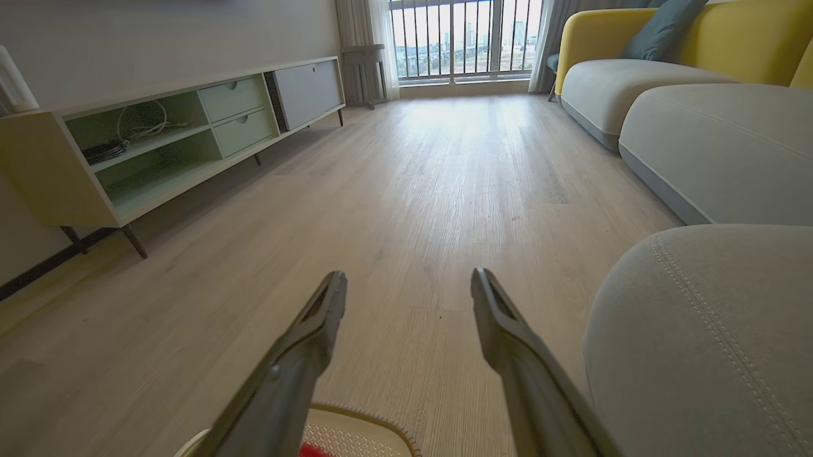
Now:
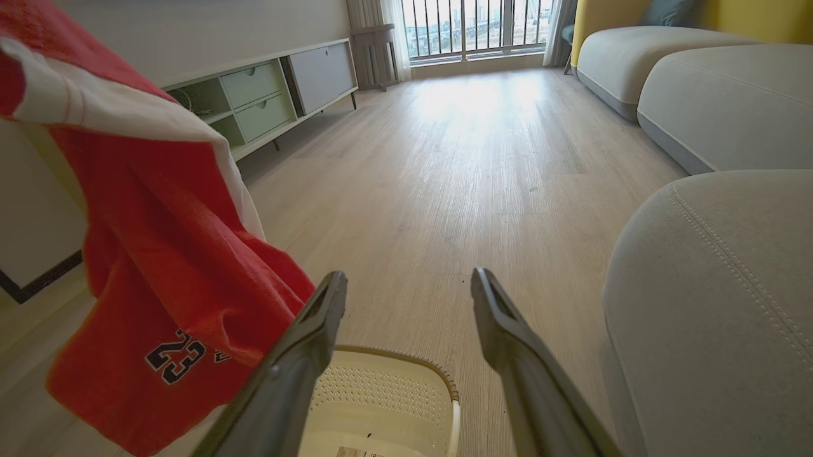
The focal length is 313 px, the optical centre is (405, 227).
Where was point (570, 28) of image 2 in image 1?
[555, 57]
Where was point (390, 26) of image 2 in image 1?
[380, 47]
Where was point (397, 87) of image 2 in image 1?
[385, 106]
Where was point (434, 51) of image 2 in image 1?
[423, 72]
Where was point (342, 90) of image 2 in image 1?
[329, 107]
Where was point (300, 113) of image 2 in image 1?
[283, 128]
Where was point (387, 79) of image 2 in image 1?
[375, 97]
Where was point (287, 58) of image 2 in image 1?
[272, 74]
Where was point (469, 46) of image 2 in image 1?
[457, 68]
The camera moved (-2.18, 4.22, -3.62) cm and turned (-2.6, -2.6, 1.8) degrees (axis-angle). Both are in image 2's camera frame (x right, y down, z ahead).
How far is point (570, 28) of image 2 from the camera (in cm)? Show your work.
Match in image 1: (555, 57)
Lens distortion: small
Corrected for the turn = (555, 57) rotated by (2.6, 2.6, -1.8) degrees = (571, 29)
Disparity in x = 571 − 570 = 1 px, too small to triangulate
Estimated depth ≈ 271.7 cm
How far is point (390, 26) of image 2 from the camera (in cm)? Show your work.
Match in image 1: (380, 47)
Lens distortion: small
Corrected for the turn = (380, 47) rotated by (2.6, 2.6, -1.8) degrees = (388, 29)
Disparity in y = 29 − 26 = 3 px, too small to triangulate
Estimated depth ≈ 291.2 cm
